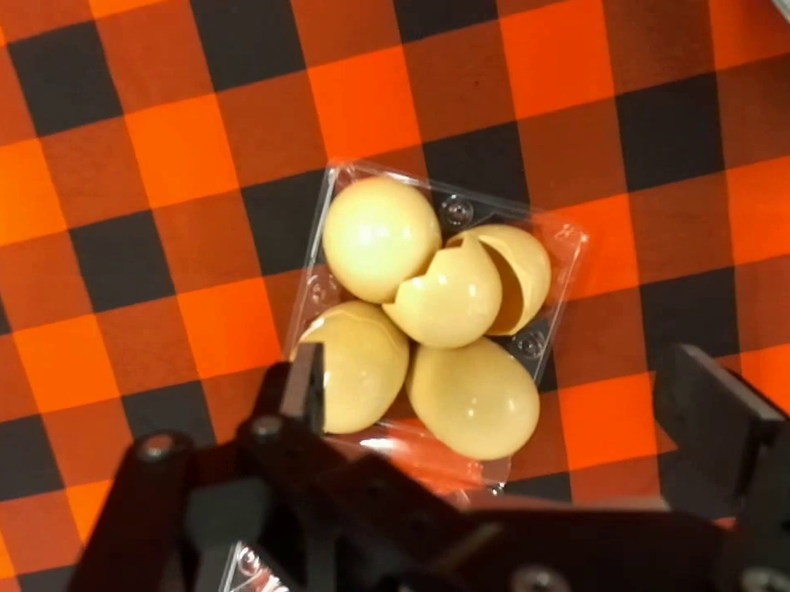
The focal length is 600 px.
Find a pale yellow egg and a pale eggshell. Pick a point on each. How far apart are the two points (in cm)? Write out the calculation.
Pale yellow egg: at (517, 252), depth ≈ 21.9 cm
Pale eggshell: at (367, 344), depth ≈ 22.7 cm
Difference across the image ≈ 6.4 cm
Depth difference = 22.7 − 21.9 = 0.8 cm
Distance = √(difference across the image² + depth difference²) = √(6.4² + 0.8²) = 6.4 cm
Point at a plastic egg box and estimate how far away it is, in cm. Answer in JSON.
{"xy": [400, 438], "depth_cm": 28.0}
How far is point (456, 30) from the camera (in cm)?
24.5
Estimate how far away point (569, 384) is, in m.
0.28
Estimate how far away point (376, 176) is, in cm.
25.8
